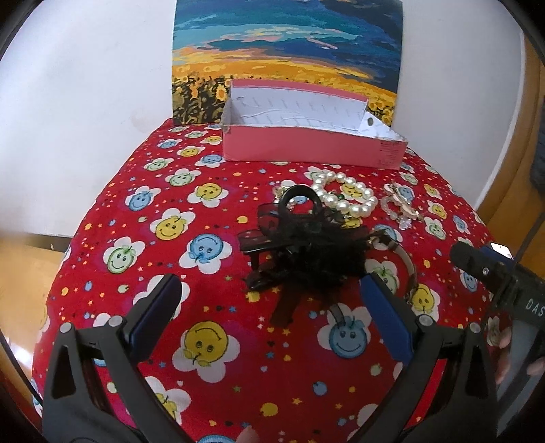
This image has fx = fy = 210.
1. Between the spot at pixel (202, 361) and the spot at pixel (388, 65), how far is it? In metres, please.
approx. 0.564 metres
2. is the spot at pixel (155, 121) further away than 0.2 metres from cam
yes
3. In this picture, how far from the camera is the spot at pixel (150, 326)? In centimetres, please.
approx. 6.8 centimetres
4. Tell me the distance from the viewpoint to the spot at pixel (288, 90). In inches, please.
approx. 13.0 inches
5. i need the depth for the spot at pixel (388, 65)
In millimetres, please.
approx. 316 millimetres
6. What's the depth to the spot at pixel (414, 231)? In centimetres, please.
approx. 18.5 centimetres
